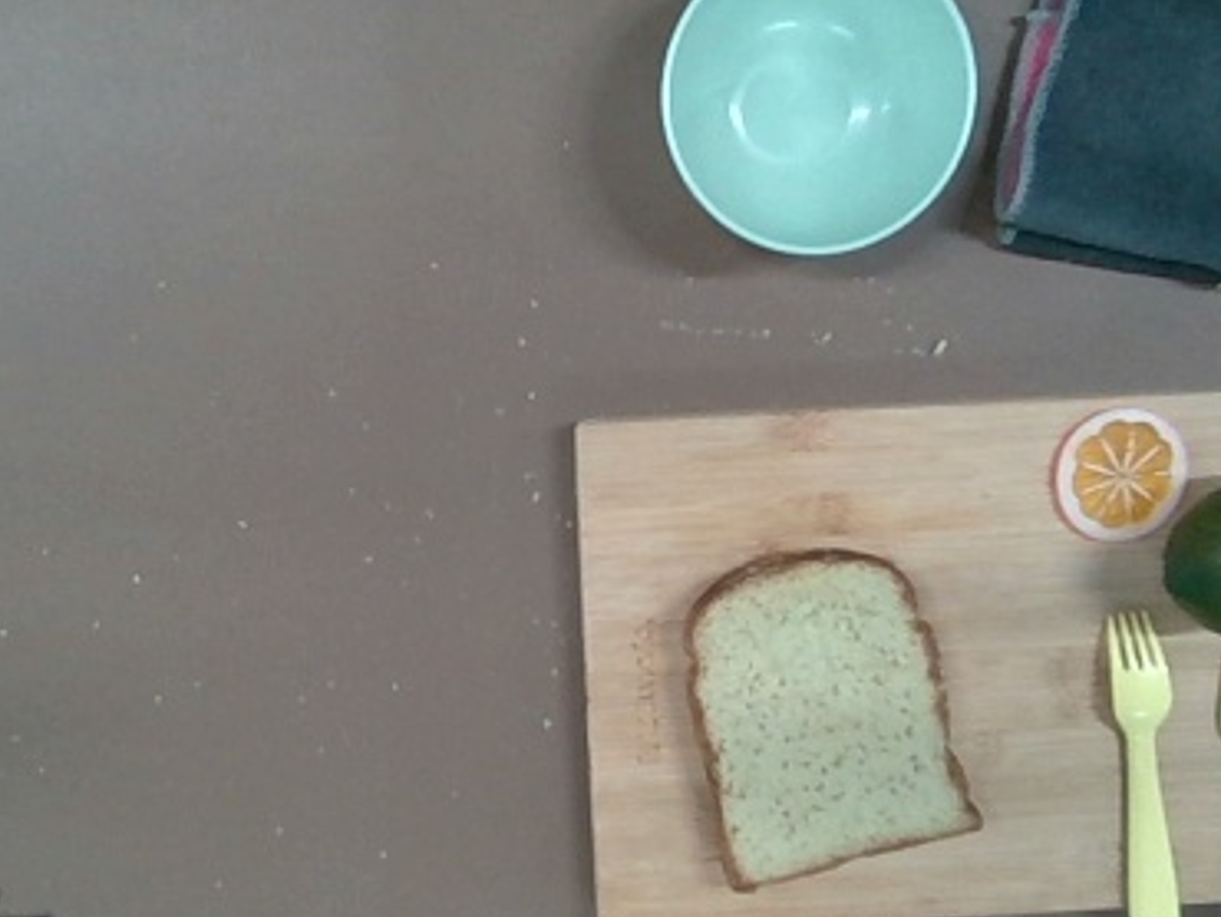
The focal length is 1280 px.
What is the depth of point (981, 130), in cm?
53.7
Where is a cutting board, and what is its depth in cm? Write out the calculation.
Position in the image: (935, 489)
Edges: (955, 406), (980, 913)
Size in the image = sqrt((980 - 955)^2 + (913 - 406)^2) = 508 px
Physical size: about 23.6 cm
Distance = focal length * physical size / size in the image = 1280 * 23.6 / 508 = 59.5 cm
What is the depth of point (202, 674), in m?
0.582
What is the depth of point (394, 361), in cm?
55.6
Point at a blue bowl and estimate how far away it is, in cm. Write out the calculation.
Position in the image: (820, 77)
Edges: (661, 92), (975, 92)
Size in the image = 975 - 661 = 314 px
Physical size: about 11.9 cm
Distance = focal length * physical size / size in the image = 1280 * 11.9 / 314 = 48.5 cm
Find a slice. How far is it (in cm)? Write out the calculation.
Position in the image: (820, 694)
Edges: (778, 554), (855, 854)
Size in the image = sqrt((855 - 778)^2 + (854 - 554)^2) = 310 px
Physical size: about 14.0 cm
Distance = focal length * physical size / size in the image = 1280 * 14.0 / 310 = 57.8 cm
